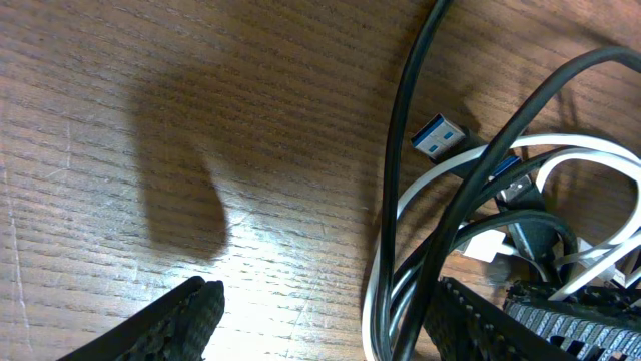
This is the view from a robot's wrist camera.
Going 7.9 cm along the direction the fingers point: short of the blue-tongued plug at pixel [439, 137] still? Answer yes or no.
no
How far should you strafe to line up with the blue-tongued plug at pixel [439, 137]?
right: 1.6 in
